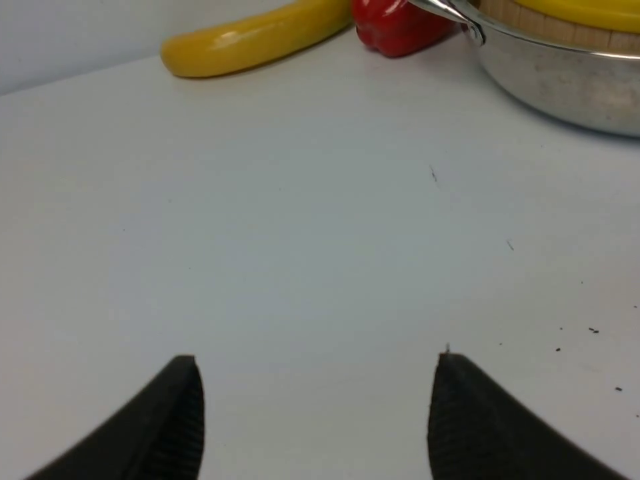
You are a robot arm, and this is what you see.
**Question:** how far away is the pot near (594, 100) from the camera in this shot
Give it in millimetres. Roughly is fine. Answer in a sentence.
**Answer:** That's 330 millimetres.

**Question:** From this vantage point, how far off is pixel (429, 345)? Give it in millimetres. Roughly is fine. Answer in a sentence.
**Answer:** The depth is 280 millimetres.

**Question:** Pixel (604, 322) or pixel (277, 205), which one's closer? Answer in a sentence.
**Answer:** Pretty sure it's pixel (604, 322).

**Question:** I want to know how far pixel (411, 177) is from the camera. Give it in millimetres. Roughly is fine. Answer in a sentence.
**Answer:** It's 367 millimetres away.

